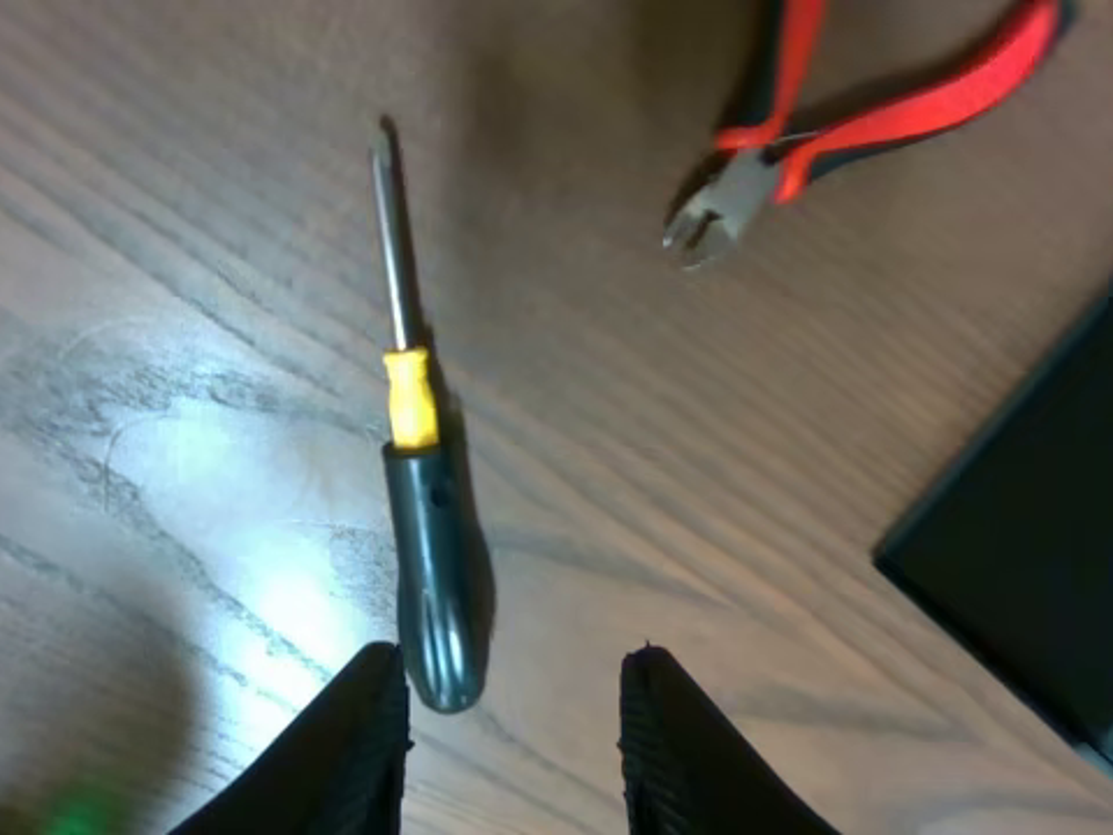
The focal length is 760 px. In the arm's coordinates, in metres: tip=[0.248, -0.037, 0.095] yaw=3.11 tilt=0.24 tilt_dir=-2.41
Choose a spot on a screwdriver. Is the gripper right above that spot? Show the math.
Screwdriver: pixel (430, 513)
Going straight down, the gripper lands at: (451, 450)
Gap right in the picture ≈ -0.006 m
Gap up in the picture ≈ -0.014 m
Picture right, in the arm's axes = (cos(yaw), sin(yaw)) = (cos(3.11), sin(3.11)) = (-1.000, 0.032)
Picture up, in the arm's axes = (-sin(yaw), cos(yaw)) = (-0.032, -1.000)
Move = gap right × picture right + gap up × picture up = -0.006 × (-1.000, 0.032) + (-0.014) × (-0.032, -1.000) = (0.006, 0.014) m
Goal = tip + move = (0.248, -0.037) + (0.006, 0.014) = (0.254, -0.023) m
Length of the move = √(0.006² + 0.014²) = 0.015 m
Lined up (within 0.02 m)? 0.015 < 0.02, so yes
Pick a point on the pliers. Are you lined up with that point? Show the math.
Pliers: pixel (764, 163)
Going straight down, the gripper lands at: (451, 450)
Gap right in the picture ≈ 0.075 m
Gap up in the picture ≈ 0.067 m
Picture right, in the arm's axes = (cos(yaw), sin(yaw)) = (cos(3.11), sin(3.11)) = (-1.000, 0.032)
Picture up, in the arm's axes = (-sin(yaw), cos(yaw)) = (-0.032, -1.000)
Move = gap right × picture right + gap up × picture up = 0.075 × (-1.000, 0.032) + 0.067 × (-0.032, -1.000) = (-0.077, -0.065) m
Goal = tip + move = (0.248, -0.037) + (-0.077, -0.065) = (0.171, -0.102) m
Length of the move = √((-0.077)² + (-0.065)²) = 0.101 m
Lined up (within 0.02 m)? 0.101 ≥ 0.02, so no
